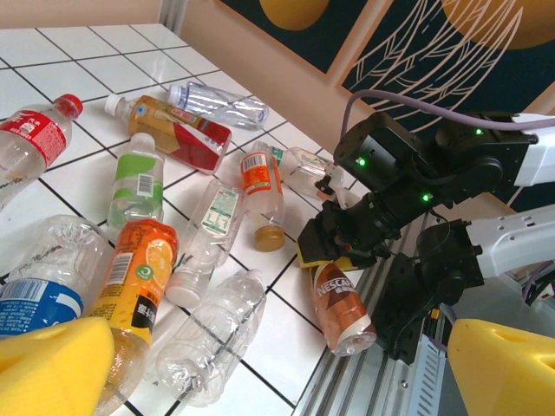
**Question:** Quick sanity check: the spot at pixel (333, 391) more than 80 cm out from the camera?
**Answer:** no

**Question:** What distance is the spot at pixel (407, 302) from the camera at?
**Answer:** It's 47.9 cm away.

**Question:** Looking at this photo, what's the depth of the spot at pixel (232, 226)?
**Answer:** Estimated at 41.0 cm.

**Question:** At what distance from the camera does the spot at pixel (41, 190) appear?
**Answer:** Close to 39.5 cm.

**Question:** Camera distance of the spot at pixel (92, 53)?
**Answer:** It's 61.6 cm away.

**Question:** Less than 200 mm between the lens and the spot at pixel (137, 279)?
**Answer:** no

